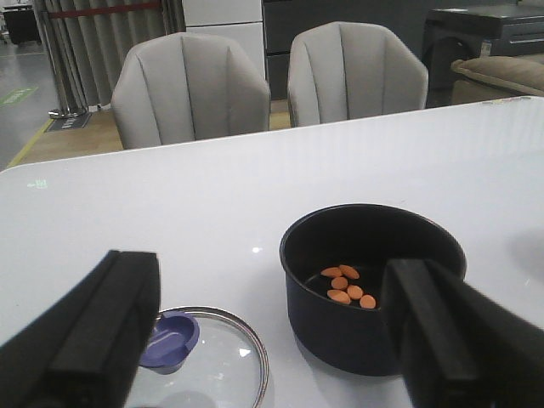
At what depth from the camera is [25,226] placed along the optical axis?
64.5 cm

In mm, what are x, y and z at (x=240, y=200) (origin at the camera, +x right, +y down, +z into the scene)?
(-52, 25, 681)

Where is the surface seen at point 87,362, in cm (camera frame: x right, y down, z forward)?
(-3.1, 3.0, 7.1)

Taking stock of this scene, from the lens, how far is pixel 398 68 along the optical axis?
1386 millimetres

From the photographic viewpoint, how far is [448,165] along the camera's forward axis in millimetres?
752

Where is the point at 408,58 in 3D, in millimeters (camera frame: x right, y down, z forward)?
(442, -413, 1366)

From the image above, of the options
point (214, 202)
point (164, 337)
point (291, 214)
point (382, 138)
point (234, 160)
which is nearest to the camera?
point (164, 337)

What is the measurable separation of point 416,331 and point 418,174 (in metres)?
0.678

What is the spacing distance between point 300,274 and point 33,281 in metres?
0.334

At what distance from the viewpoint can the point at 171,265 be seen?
53.7 centimetres

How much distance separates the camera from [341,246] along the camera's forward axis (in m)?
0.491

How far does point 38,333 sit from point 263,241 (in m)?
0.501

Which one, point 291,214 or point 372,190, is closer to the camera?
point 291,214

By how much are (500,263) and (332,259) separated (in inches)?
7.85

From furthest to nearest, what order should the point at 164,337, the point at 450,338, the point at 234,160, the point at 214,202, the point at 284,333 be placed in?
the point at 234,160 > the point at 214,202 > the point at 284,333 > the point at 164,337 > the point at 450,338

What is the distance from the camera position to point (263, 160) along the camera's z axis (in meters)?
0.816

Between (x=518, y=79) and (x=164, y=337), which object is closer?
(x=164, y=337)

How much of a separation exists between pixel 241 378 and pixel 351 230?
0.649 feet

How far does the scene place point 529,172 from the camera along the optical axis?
0.712 metres

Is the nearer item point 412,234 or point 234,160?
point 412,234

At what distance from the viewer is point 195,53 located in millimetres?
1354

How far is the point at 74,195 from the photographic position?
0.726 m

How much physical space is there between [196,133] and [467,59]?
1.391 metres
